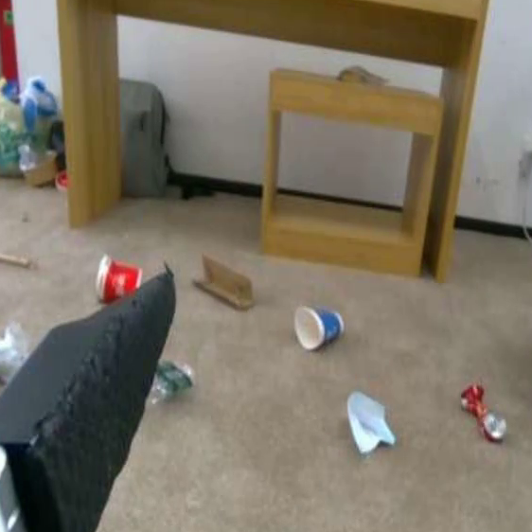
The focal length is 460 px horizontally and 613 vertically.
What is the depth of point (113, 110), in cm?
181.7
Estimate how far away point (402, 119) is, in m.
1.516
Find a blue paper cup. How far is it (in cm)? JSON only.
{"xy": [316, 325], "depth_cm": 116.2}
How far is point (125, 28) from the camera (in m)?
2.018
